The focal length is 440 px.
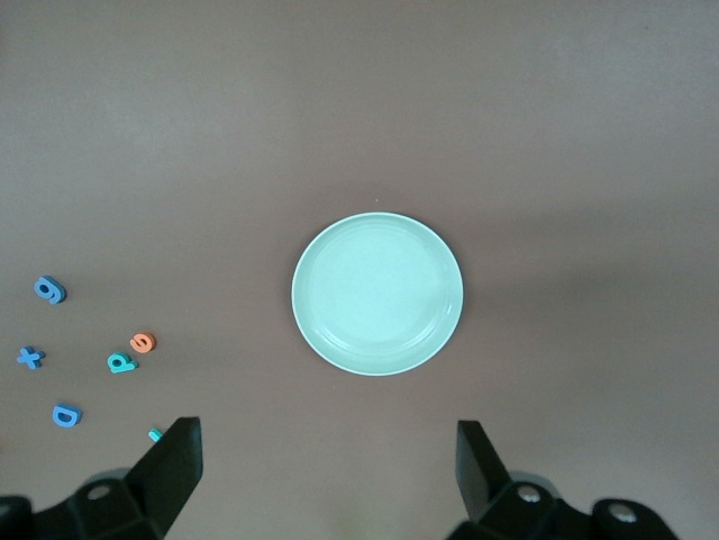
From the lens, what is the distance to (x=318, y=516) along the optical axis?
620 mm

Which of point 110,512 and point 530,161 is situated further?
point 530,161

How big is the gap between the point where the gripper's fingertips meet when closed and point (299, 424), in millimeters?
445

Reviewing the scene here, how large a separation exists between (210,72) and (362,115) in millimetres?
169

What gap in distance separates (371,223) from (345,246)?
0.04 m

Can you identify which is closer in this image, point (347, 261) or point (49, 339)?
point (347, 261)

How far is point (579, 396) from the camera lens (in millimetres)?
561

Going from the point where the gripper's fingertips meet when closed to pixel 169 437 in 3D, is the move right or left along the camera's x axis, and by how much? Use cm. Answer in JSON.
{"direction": "left", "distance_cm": 4.8}

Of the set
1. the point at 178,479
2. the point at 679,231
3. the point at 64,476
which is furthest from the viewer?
the point at 64,476

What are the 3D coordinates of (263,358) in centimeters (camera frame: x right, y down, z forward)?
(-12.6, 11.0, 55.3)

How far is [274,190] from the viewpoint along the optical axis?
1.626 feet

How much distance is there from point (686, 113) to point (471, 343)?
34.9 cm

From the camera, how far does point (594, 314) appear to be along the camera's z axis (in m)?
0.53

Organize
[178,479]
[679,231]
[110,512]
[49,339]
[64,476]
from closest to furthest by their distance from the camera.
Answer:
[110,512] < [178,479] < [679,231] < [49,339] < [64,476]

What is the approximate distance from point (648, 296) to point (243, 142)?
512mm

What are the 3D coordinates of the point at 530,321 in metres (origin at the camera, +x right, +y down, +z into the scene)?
(0.207, 0.061, 0.534)

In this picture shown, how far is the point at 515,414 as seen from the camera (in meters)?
0.57

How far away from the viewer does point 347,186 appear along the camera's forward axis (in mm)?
493

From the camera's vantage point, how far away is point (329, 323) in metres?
0.53

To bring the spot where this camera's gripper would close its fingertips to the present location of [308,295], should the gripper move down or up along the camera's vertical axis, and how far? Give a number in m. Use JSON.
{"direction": "up", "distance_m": 0.032}

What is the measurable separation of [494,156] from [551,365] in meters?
0.27

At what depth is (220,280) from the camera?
52.5 cm

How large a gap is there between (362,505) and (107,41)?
65.6 centimetres

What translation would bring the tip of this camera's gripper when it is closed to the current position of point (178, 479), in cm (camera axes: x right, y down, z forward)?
(-4.5, 0.3, -3.4)

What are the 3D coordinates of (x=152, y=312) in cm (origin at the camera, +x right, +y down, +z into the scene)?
(-26.1, 5.0, 53.8)

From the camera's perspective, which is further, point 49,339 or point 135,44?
point 49,339

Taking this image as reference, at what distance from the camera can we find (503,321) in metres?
0.53
